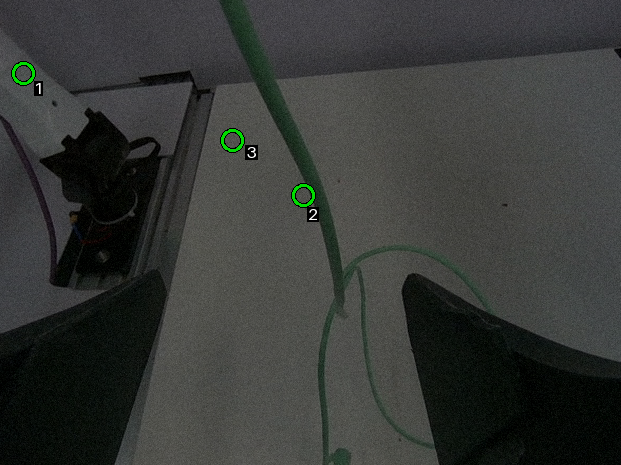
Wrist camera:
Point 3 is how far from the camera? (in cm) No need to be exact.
It's 64 cm away.
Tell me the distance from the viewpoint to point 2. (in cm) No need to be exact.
I'd say 56 cm.
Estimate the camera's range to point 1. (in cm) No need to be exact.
Roughly 40 cm.
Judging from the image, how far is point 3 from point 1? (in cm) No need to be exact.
Straight line: 29 cm.
